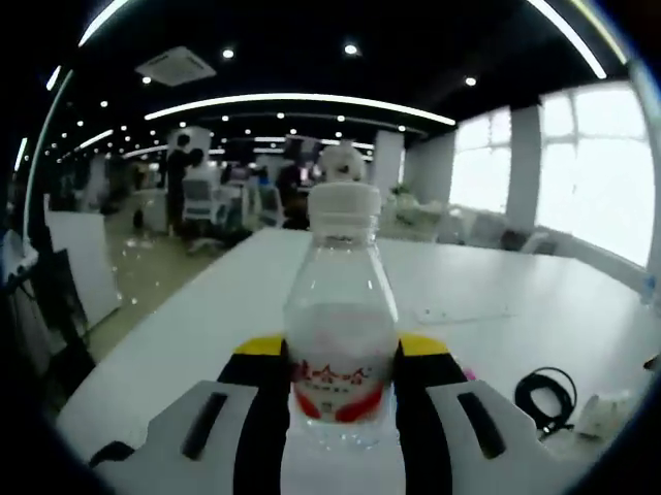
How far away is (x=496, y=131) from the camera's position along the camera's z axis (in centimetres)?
253.1

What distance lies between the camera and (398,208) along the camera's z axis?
9.937ft

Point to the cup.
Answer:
(609, 413)

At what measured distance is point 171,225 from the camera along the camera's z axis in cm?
250.6

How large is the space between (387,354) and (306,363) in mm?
34

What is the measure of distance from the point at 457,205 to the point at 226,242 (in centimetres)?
353.6

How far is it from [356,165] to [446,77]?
222.5 centimetres

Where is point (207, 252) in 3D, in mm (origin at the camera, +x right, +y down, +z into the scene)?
(-1842, 140, 2662)

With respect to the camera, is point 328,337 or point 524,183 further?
point 524,183

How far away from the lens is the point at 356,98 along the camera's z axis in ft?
10.52

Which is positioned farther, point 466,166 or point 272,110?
point 272,110

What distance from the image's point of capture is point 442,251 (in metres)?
0.83

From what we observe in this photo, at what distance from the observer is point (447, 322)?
0.34 m

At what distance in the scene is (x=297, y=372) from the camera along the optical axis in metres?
0.08

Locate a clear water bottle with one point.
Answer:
(341, 320)

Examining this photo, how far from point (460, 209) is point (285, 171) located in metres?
2.50

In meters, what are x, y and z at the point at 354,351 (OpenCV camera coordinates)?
(0.006, 0.042, 0.076)

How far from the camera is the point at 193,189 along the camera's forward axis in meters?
2.12

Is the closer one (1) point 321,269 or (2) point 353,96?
(1) point 321,269

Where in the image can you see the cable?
[544, 397]
